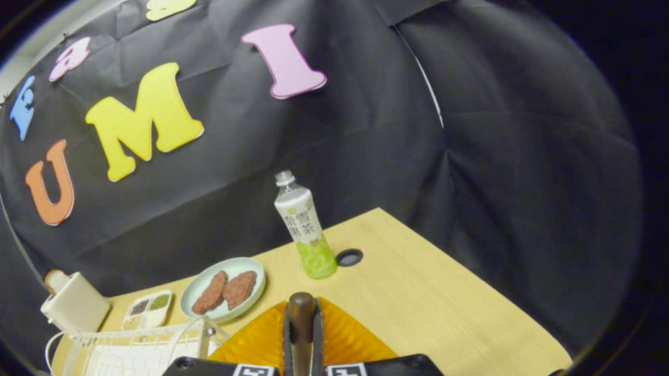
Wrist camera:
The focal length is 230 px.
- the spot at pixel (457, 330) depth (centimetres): 19.1
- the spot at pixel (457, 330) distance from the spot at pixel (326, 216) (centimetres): 53.1
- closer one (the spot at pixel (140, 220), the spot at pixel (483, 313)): spot at pixel (483, 313)
